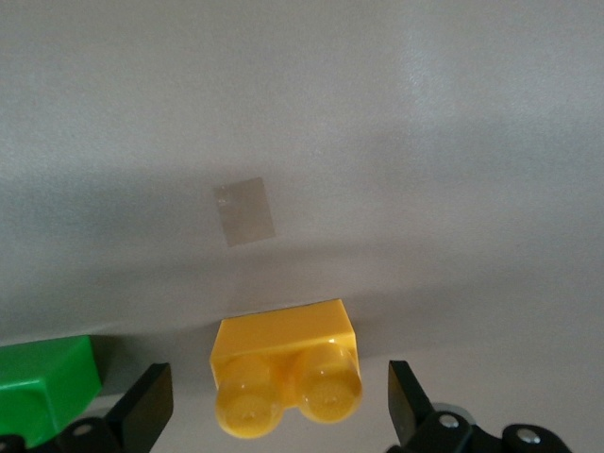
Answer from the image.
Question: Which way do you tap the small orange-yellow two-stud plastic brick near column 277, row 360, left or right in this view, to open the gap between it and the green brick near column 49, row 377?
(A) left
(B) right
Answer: B

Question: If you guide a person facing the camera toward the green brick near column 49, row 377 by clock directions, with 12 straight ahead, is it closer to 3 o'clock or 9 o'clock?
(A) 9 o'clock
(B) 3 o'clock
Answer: B

